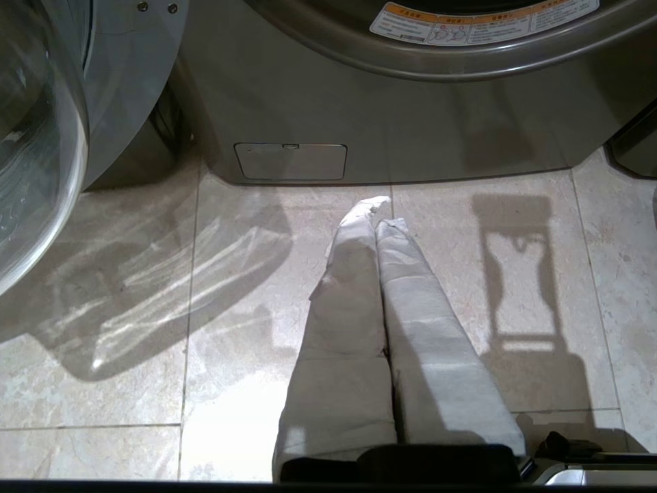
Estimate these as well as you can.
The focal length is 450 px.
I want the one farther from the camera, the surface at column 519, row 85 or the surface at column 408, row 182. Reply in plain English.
The farther one is the surface at column 408, row 182.
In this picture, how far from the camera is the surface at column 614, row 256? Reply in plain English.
The camera is 74.7 centimetres from the surface at column 614, row 256.
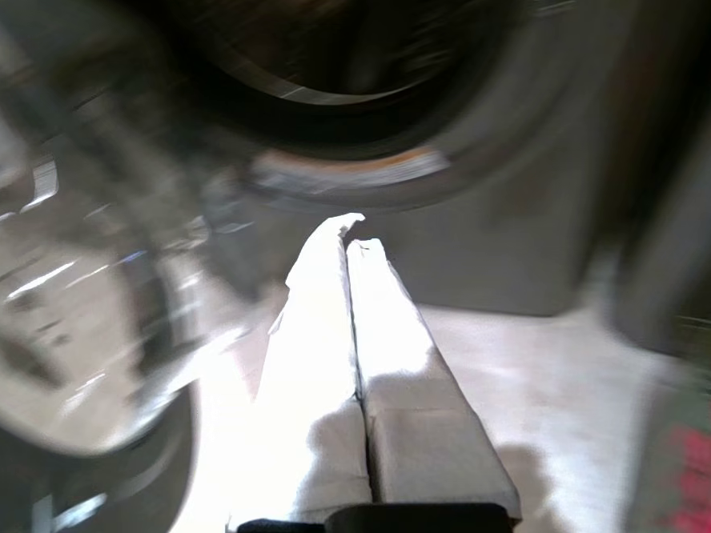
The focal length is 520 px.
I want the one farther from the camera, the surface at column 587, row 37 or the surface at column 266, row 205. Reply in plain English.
The farther one is the surface at column 266, row 205.
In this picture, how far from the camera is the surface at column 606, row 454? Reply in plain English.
The camera is 74.7 centimetres from the surface at column 606, row 454.
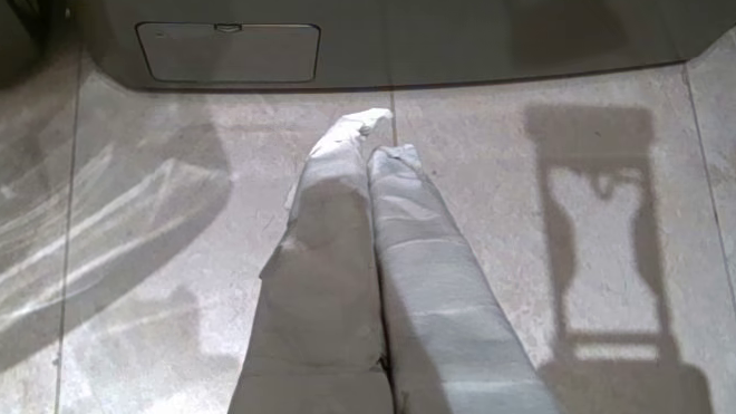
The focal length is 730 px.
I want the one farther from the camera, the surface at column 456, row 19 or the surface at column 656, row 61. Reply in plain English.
The farther one is the surface at column 656, row 61.
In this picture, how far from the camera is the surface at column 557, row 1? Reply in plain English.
The camera is 64.7 centimetres from the surface at column 557, row 1.
